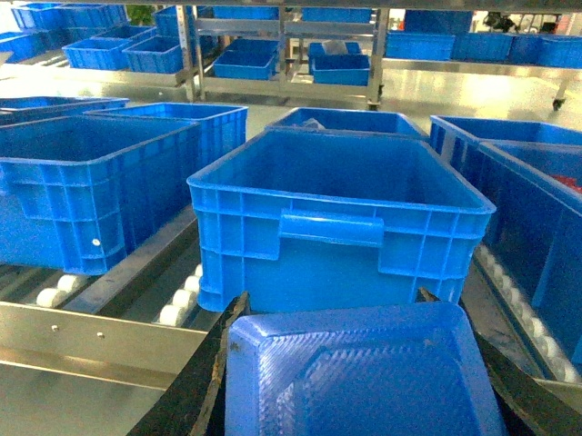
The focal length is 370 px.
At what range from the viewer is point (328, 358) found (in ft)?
0.202

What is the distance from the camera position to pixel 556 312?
427mm

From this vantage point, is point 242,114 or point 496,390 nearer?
point 496,390

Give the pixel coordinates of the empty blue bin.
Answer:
(337, 222)

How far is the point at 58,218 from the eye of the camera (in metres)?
0.464

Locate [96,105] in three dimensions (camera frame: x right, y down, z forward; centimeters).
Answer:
(-60.6, -36.7, 109.9)

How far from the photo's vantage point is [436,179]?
1.810 ft

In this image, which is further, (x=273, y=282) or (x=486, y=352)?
(x=273, y=282)

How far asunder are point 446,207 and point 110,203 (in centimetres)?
42.6

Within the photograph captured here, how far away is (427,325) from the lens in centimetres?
6.6

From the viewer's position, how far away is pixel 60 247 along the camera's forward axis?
474 mm

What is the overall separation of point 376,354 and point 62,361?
1.621 feet

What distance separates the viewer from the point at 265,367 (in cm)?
6.0

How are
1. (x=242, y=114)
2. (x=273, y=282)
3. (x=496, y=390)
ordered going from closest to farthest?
(x=496, y=390), (x=273, y=282), (x=242, y=114)

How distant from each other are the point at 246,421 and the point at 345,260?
13.24 inches

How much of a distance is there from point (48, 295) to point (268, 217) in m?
0.317

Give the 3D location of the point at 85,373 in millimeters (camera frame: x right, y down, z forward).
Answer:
(-245, 169, 422)

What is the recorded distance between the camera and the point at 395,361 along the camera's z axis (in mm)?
62
